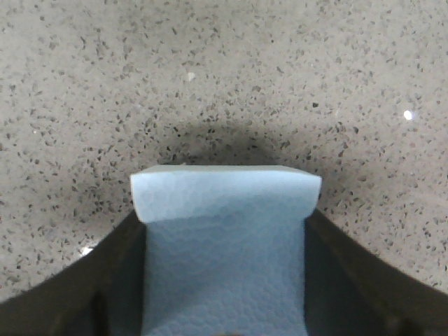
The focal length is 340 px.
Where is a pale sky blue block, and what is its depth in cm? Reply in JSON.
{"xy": [225, 262], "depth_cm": 10.3}
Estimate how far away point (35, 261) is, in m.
0.158
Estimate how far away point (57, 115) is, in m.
0.161
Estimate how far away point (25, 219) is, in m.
0.158
